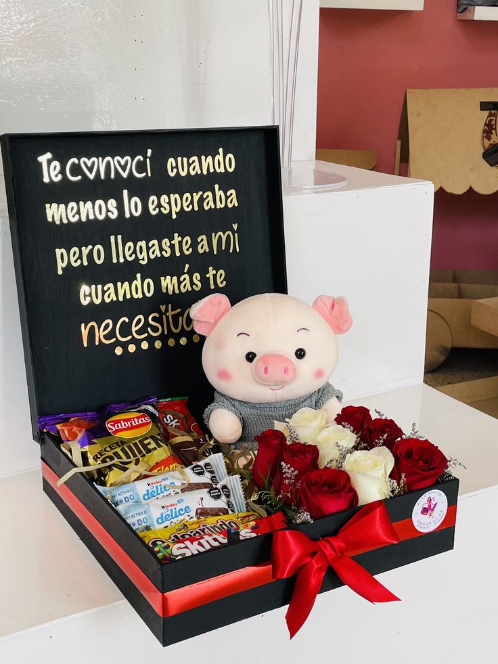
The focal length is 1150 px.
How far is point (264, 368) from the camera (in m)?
1.271
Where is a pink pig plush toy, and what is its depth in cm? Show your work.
Position in the image: (267, 359)
Endpoints: (205, 411), (344, 300)
Size in the image = sqrt((344 - 205)^2 + (411 - 300)^2) = 178 px
Physical size ≈ 20.3 cm
Distance = focal length * physical size / size in the image = 1150 * 20.3 / 178 = 131.2 cm
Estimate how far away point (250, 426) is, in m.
1.349
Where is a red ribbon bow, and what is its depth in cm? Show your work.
Position in the image: (333, 556)
Endpoints: (274, 577), (392, 526)
Size in the image = sqrt((392 - 274)^2 + (577 - 526)^2) = 129 px
Physical size ≈ 12.4 cm
Distance = focal length * physical size / size in the image = 1150 * 12.4 / 129 = 110.5 cm
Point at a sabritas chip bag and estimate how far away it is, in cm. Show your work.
Position in the image: (128, 443)
Endpoints: (102, 476), (155, 403)
Size in the image = sqrt((155 - 102)^2 + (476 - 403)^2) = 90 px
Physical size ≈ 10.0 cm
Distance = focal length * physical size / size in the image = 1150 * 10.0 / 90 = 127.8 cm
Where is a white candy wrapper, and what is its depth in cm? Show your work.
Position in the image: (187, 506)
Endpoints: (125, 520), (243, 493)
Size in the image = sqrt((243 - 125)^2 + (520 - 493)^2) = 121 px
Physical size ≈ 12.3 cm
Distance = focal length * physical size / size in the image = 1150 * 12.3 / 121 = 116.9 cm
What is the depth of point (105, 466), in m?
1.239
